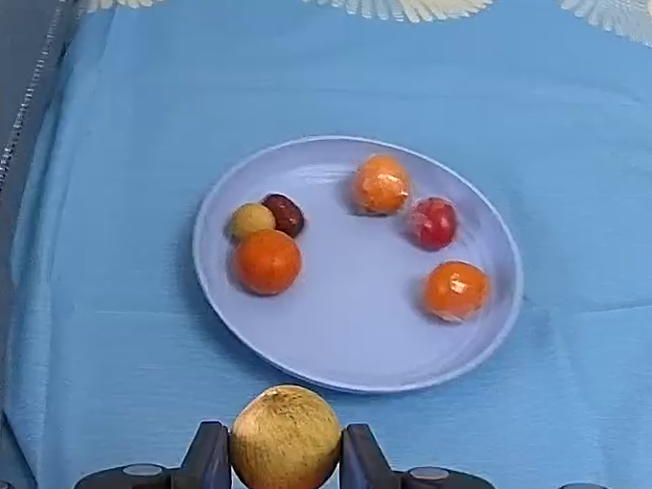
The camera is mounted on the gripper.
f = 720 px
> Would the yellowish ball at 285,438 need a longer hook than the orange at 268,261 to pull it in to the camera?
No.
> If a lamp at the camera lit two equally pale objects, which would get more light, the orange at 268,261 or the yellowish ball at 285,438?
The yellowish ball.
